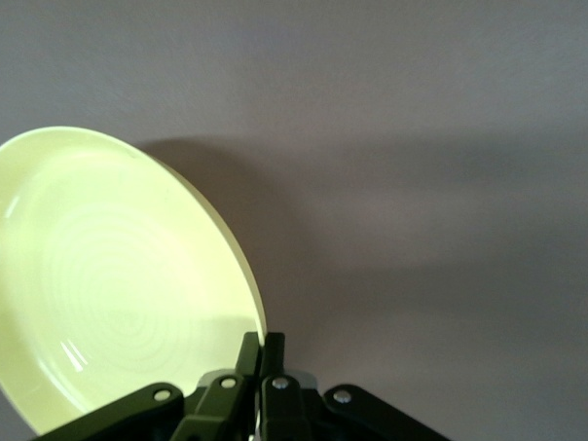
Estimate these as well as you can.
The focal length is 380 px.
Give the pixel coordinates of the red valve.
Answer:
I don't see a red valve.
Check whether the camera can see a yellow plate. True or false?
Answer:
true
Does the spot at pixel (516,91) fall at a range of less than 400 millimeters from the camera? True or false?
Answer:
true
